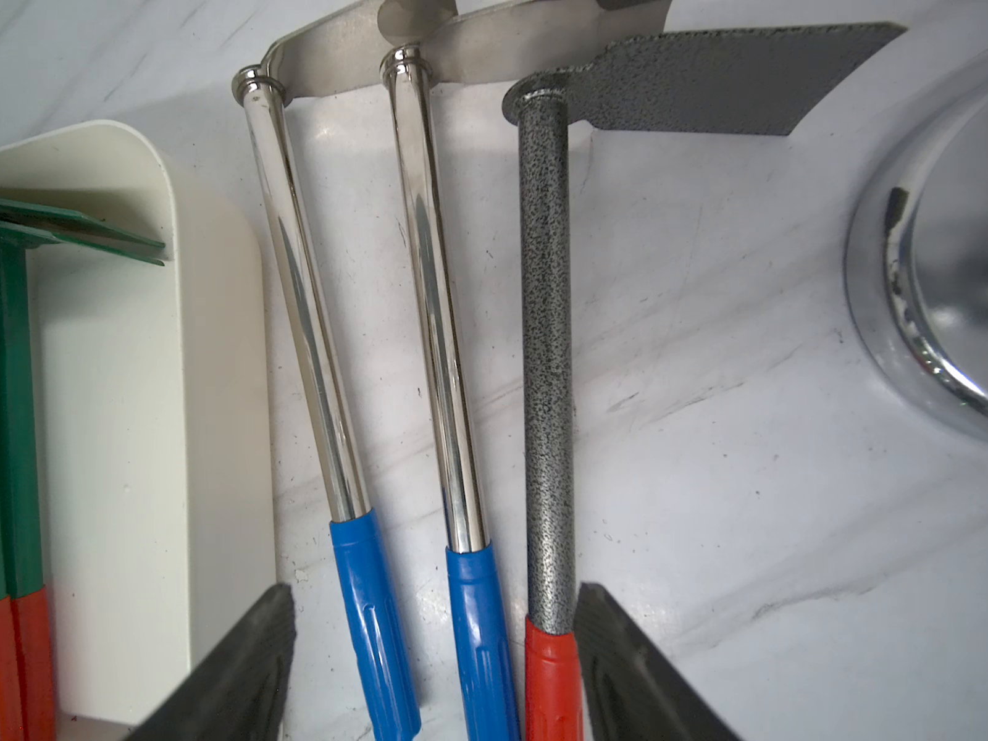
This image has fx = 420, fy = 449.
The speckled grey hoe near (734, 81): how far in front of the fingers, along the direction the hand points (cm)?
About 13.0cm, forward only.
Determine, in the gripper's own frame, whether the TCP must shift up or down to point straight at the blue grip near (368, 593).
Move the gripper down.
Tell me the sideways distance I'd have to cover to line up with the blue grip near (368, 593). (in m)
Something like 0.037m left.
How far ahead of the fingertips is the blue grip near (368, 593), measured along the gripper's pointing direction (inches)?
Around 3.3in forward.
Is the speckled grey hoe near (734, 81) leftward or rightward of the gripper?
That's right.
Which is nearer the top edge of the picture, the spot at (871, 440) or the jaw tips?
The spot at (871, 440) is closer to the top edge than the jaw tips.
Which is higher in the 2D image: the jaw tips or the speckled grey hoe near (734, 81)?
The speckled grey hoe near (734, 81) is higher in the 2D image.
